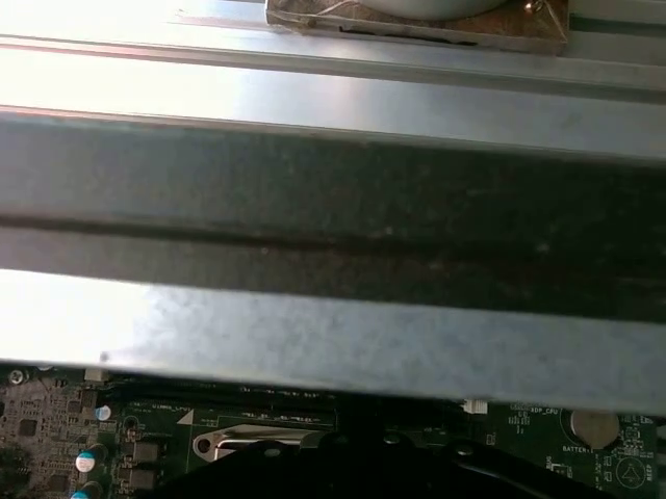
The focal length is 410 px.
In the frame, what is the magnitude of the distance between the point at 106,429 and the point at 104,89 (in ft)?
0.556

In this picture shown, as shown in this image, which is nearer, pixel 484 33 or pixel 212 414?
pixel 212 414

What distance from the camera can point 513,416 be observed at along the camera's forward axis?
173 millimetres

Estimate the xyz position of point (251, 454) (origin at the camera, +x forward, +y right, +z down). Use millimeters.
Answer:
(102, -20, 50)

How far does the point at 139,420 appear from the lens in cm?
17.2

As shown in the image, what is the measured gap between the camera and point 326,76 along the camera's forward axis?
0.220m

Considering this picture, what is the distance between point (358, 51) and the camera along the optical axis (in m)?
0.221

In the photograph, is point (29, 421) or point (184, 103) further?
point (184, 103)

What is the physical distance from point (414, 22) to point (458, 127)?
0.060 meters

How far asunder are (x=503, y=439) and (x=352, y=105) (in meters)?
0.174

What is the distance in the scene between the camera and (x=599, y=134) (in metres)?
0.217

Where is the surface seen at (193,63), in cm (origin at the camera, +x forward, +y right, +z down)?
(22.0, -7.4, -10.2)

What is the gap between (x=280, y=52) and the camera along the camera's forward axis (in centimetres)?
22.0

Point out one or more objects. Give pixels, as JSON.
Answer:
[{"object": "case wall", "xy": [333, 208]}]

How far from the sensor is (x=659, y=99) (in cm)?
22.2

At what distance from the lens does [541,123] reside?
21.8cm

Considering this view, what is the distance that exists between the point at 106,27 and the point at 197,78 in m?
0.059
